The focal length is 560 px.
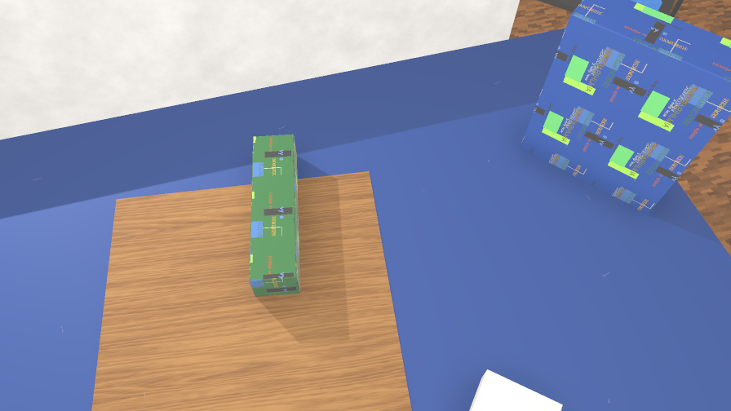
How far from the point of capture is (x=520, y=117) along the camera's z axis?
0.757 meters

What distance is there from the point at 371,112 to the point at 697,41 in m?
0.385

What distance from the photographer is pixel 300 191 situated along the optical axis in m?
0.689

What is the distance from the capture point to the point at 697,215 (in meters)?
0.674

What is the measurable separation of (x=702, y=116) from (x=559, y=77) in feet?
0.476

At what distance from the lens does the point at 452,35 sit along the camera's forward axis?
1027 millimetres

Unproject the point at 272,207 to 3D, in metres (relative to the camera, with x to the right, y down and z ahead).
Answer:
(-0.104, 0.002, 0.626)

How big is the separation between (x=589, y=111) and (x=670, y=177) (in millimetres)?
115

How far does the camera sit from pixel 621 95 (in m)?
0.580

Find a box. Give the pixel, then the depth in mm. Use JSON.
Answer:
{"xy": [274, 217], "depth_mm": 619}

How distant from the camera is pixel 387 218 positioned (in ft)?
2.197

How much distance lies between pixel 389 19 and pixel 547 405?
67.9 centimetres

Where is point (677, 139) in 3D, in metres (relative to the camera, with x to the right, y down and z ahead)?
(0.322, -0.069, 0.576)

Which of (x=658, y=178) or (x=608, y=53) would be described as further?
(x=658, y=178)

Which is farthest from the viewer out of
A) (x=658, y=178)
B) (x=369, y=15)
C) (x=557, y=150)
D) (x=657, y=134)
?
(x=369, y=15)

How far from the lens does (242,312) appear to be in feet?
1.979

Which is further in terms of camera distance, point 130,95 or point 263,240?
point 130,95

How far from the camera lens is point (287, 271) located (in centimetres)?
58.3
